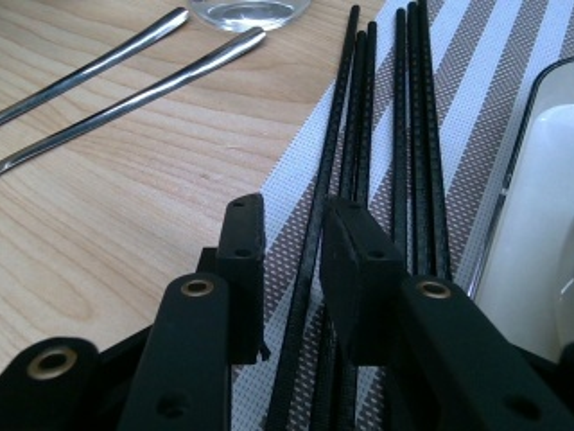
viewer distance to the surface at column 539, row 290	13 cm
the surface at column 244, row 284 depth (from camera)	8 cm
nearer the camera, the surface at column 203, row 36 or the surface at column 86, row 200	the surface at column 86, row 200
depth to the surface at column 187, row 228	13 cm
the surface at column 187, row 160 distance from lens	15 cm
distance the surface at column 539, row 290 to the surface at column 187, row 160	13 cm
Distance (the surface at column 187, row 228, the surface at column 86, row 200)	4 cm
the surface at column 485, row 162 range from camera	15 cm
